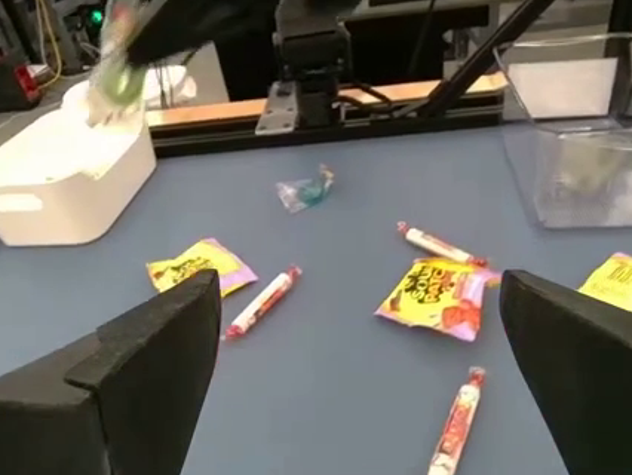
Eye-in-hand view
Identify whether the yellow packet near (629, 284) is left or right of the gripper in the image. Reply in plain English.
Looks like right.
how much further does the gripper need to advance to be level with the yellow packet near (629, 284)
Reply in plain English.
Close to 0.205 m.
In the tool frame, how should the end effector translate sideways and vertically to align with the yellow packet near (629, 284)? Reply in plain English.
Go 0.210 m right and 0.105 m down.
